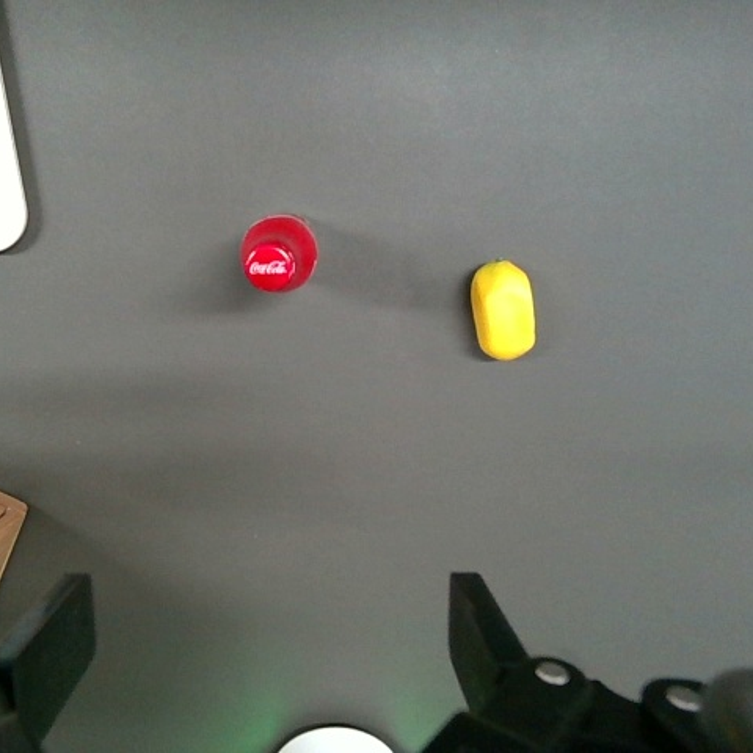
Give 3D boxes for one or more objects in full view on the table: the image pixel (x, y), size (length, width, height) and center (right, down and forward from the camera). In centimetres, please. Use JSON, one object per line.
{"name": "red coca-cola bottle", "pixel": [278, 253], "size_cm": [4.8, 4.2, 13.5], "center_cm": [-6.7, -9.4, 43.5]}

